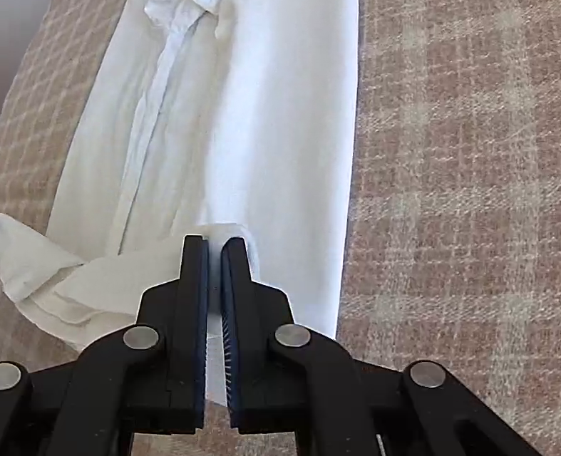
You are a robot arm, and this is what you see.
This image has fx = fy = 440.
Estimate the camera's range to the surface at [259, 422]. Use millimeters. 73 millimeters or so.
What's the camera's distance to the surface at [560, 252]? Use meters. The surface at [560, 252] sits about 0.129 meters away.
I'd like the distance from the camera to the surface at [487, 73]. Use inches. Estimated at 6.2 inches.
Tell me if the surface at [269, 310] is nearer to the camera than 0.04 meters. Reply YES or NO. NO
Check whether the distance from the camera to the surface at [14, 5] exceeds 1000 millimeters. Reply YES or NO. NO
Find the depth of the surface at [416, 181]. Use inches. About 6.5 inches from the camera.
